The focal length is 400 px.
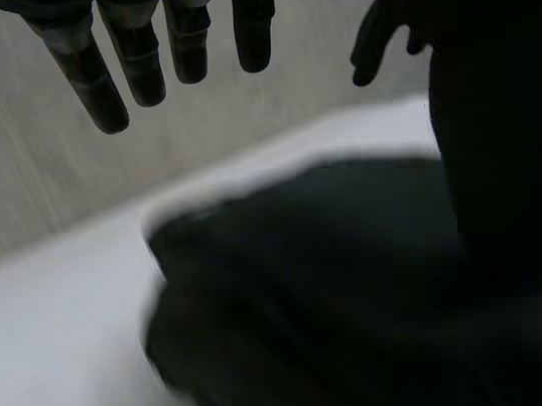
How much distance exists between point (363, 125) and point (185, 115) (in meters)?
0.313

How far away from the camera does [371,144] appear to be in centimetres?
56.2

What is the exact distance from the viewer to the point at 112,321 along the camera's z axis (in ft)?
0.973

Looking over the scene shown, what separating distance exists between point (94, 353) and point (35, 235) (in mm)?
393

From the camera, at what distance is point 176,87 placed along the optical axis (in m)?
0.690

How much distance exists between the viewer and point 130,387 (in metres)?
0.221

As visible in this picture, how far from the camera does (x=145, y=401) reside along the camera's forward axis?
0.678 ft

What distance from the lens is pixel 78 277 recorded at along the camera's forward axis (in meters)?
0.407

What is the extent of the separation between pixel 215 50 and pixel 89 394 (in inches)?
25.02

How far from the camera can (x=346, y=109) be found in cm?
94.8

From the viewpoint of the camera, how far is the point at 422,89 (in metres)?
1.130

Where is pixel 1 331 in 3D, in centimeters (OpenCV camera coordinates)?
(-23.7, 11.3, 33.6)

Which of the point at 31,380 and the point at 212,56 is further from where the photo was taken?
the point at 212,56

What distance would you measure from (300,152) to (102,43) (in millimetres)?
349

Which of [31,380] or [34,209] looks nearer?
[31,380]

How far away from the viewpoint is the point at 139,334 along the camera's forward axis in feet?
0.884

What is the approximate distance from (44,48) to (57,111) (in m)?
0.087

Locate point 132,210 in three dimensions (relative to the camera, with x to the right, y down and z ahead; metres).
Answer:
(-0.217, 0.011, 0.615)

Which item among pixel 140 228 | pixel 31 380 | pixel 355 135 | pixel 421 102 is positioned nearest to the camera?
pixel 31 380

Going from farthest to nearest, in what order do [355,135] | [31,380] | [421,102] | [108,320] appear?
1. [421,102]
2. [355,135]
3. [108,320]
4. [31,380]

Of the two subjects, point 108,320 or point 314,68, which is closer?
point 108,320

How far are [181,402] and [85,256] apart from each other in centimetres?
32.2

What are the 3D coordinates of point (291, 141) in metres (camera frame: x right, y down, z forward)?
(0.039, -0.116, 0.758)
